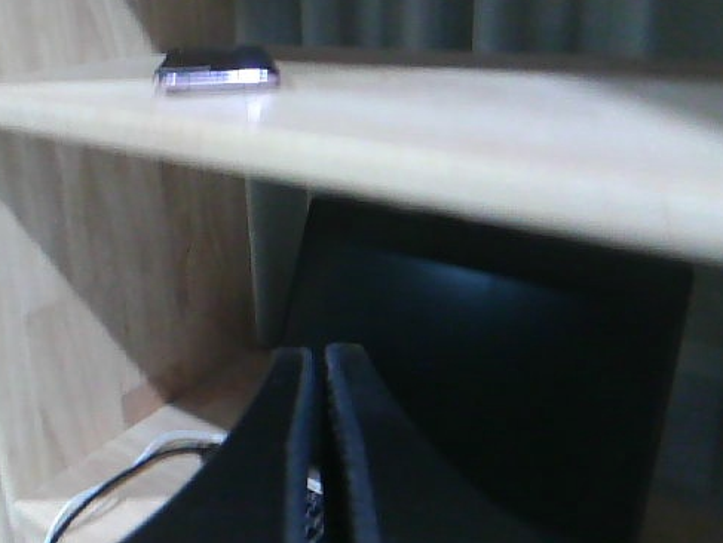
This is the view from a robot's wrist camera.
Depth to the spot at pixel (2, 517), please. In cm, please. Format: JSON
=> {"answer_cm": 60.4}
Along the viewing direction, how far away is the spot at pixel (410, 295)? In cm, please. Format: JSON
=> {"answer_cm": 58.9}
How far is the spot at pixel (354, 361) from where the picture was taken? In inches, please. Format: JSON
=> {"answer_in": 4.3}
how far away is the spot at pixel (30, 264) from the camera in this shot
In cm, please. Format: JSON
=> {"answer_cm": 54.5}
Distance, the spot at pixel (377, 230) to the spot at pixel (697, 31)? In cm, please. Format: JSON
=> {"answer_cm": 27.1}
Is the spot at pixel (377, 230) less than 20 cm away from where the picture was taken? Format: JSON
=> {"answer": false}
